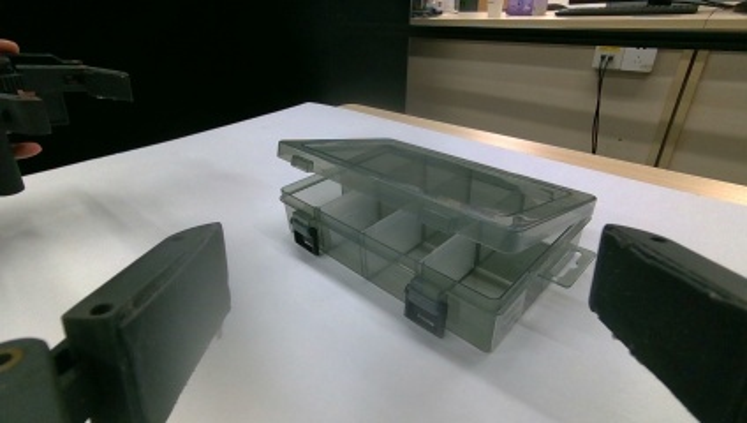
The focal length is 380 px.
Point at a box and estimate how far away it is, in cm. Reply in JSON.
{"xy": [451, 230], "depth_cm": 19.6}
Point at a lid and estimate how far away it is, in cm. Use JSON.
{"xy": [481, 214], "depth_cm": 19.2}
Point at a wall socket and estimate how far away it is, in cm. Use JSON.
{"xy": [633, 59], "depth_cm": 121.7}
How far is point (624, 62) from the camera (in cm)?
123.5
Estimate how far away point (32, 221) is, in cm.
37.3
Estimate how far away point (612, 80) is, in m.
1.30
